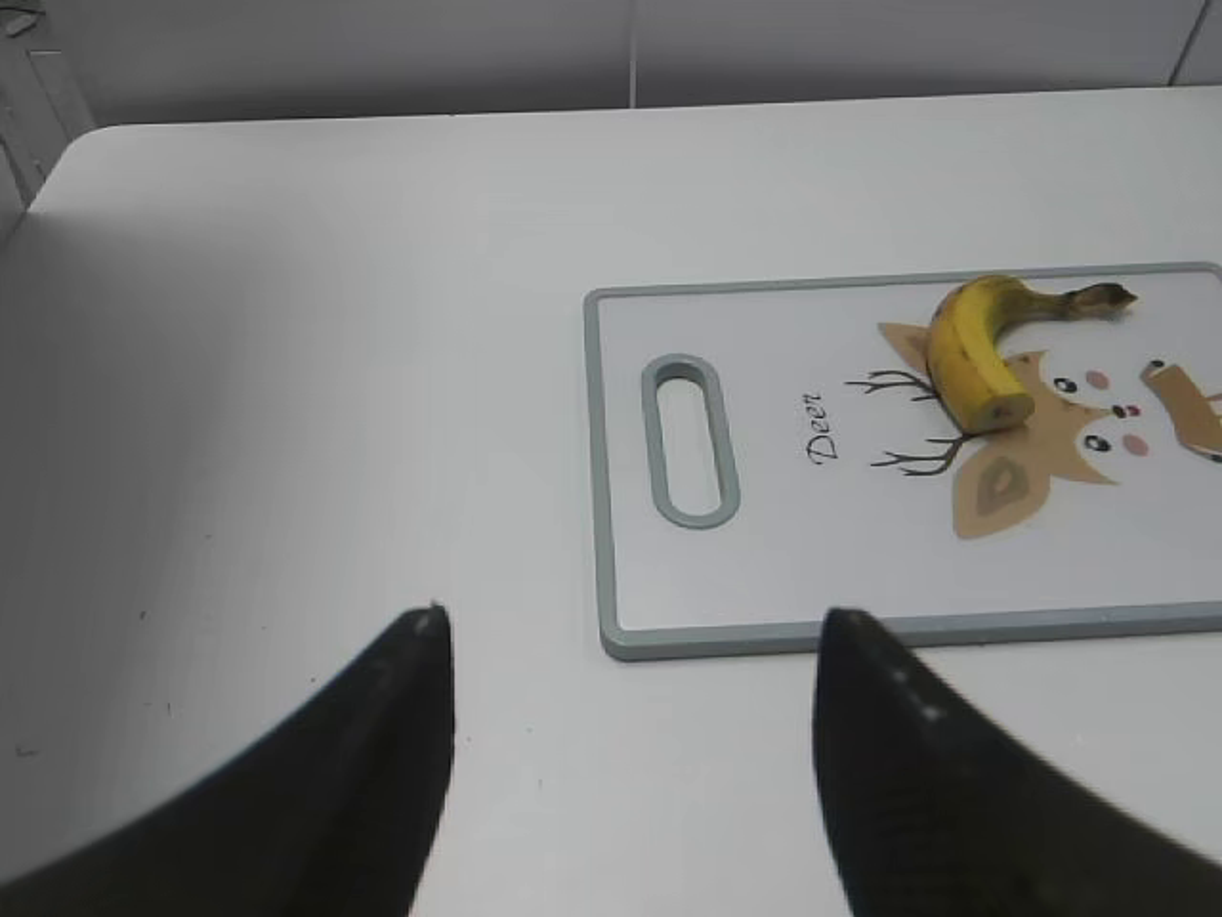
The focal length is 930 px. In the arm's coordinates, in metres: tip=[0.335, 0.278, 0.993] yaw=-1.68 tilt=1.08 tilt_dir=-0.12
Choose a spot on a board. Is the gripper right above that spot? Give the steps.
Board: pixel (764, 575)
Going straight down, the gripper lands: below the image
Offset right in the image ≈ 0.065 m
Offset up in the image ≈ 0.165 m
Image right, in the arm's axes = (cos(yaw), sin(yaw)) = (cos(-1.68), sin(-1.68)) = (-0.109, -0.994)
Image up, in the arm's axes = (-sin(yaw), cos(yaw)) = (0.994, -0.109)
Move = offset right × image right + offset up × image up = 0.065 × (-0.109, -0.994) + 0.165 × (0.994, -0.109) = (0.157, -0.083) m
Target = tip + move = (0.335, 0.278) + (0.157, -0.083) = (0.492, 0.195) m
Distance to move = √(0.157² + (-0.083)²) = 0.178 m
Lined up (within 0.02 m)? 0.178 ≥ 0.02, so no
